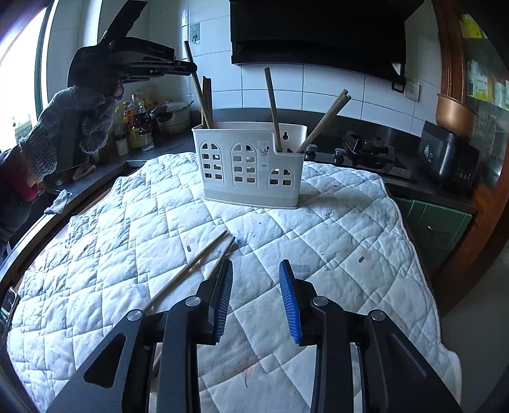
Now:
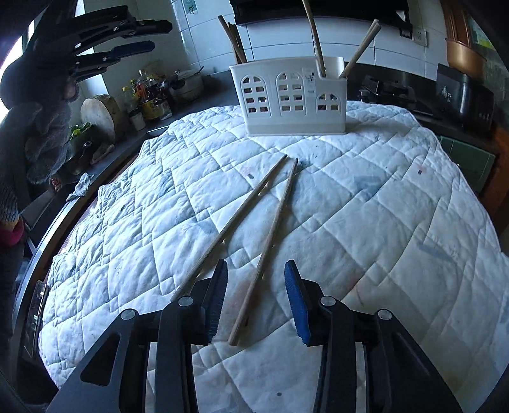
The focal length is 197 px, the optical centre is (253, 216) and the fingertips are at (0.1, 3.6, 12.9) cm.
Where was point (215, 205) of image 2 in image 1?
[154, 271]
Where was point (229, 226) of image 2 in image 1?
[159, 296]
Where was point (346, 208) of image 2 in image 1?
[261, 299]
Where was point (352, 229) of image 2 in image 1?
[259, 320]
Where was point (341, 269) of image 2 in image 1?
[236, 354]
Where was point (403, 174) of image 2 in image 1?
[340, 262]
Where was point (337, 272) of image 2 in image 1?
[232, 356]
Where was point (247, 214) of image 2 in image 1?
[175, 287]
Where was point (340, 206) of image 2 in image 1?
[256, 295]
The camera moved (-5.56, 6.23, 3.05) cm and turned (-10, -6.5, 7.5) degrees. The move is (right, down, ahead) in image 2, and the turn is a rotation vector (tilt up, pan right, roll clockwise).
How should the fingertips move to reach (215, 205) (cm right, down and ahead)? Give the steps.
In image 1: (154, 271)
Lens distortion: too large to triangulate
Depth: about 23.6 cm
Right of the camera = (x - centre x) * depth / focal length = (215 - 253) * 23.6 / 197 = -4.6 cm
Down from the camera = (y - centre y) * depth / focal length = (205 - 216) * 23.6 / 197 = -1.3 cm
Offset = (right, down, depth) - fingertips = (-4.6, -1.3, 23.6) - (0.1, 3.6, 12.9) = (-4.7, -4.9, 10.7) cm
Would the fingertips close on that exact spot? no
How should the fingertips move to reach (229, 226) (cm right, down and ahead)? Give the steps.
In image 1: (159, 296)
Lens distortion: too large to triangulate
Depth: about 20.2 cm
Right of the camera = (x - centre x) * depth / focal length = (229 - 253) * 20.2 / 197 = -2.5 cm
Down from the camera = (y - centre y) * depth / focal length = (226 - 216) * 20.2 / 197 = 1.0 cm
Offset = (right, down, depth) - fingertips = (-2.5, 1.0, 20.2) - (0.1, 3.6, 12.9) = (-2.6, -2.6, 7.3) cm
Would the fingertips close on that exact spot? no
